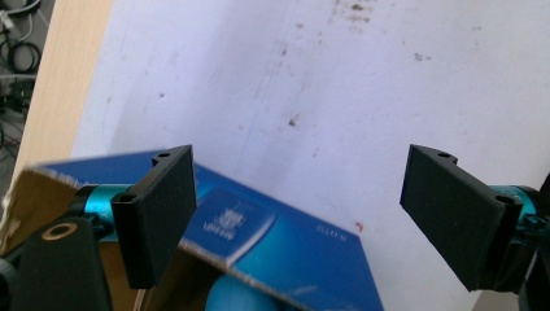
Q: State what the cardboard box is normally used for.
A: Holding or packaging things
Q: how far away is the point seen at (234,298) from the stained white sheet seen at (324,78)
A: 227 millimetres.
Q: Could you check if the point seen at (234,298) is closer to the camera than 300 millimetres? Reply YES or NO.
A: YES.
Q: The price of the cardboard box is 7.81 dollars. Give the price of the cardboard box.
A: 7.81 dollars
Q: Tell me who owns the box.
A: Can't tell from the photo
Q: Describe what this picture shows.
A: Two black gripper fingers with teal bands are held over an open blue cardboard box on a white, marked surface, with some cables in the top left corner.
